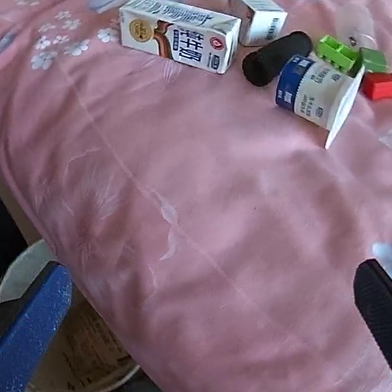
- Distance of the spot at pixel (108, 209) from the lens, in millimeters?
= 265
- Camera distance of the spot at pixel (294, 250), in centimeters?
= 23.2
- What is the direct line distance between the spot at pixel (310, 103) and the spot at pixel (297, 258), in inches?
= 5.1
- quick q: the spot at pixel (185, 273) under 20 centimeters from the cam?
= No.
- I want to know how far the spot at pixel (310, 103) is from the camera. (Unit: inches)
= 10.8
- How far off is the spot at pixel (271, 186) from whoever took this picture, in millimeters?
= 259
